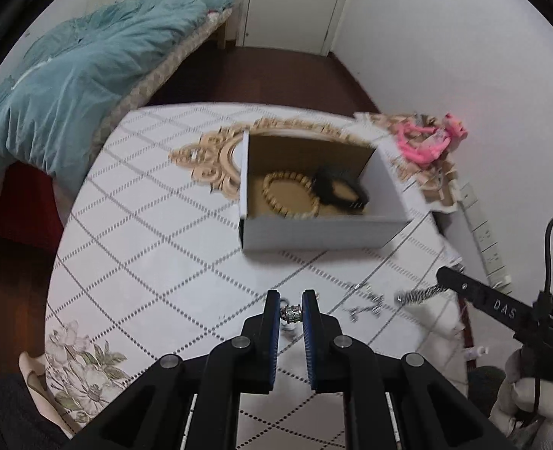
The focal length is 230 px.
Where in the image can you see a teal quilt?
(70,80)

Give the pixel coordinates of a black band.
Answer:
(339,190)

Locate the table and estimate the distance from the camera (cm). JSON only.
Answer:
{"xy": [143, 251], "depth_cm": 23.8}

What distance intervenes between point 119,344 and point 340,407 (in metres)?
0.24

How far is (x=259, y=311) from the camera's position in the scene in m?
0.23

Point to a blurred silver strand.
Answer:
(420,293)

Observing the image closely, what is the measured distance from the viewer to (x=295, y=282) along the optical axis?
0.25 metres

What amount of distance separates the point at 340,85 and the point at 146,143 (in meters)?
1.73

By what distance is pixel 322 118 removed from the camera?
0.42 metres

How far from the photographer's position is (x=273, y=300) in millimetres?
109

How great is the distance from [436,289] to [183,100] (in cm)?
145.0

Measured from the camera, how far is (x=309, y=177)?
1.052 feet

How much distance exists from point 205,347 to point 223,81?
5.241 ft

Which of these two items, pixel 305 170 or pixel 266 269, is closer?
pixel 266 269

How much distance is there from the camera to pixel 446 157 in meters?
0.74

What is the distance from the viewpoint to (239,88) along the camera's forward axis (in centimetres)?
129.6

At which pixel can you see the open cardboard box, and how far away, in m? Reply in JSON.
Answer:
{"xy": [318, 240], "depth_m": 0.247}

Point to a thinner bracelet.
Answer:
(367, 306)

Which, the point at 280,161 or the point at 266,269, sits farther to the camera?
the point at 280,161

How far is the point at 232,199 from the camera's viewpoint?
29.2 centimetres

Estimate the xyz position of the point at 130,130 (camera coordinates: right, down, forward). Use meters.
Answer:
(-0.270, -0.176, 0.342)

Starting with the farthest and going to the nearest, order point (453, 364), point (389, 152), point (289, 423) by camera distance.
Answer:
point (389, 152), point (453, 364), point (289, 423)

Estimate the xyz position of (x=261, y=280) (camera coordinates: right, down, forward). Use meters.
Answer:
(-0.016, 0.059, 0.243)
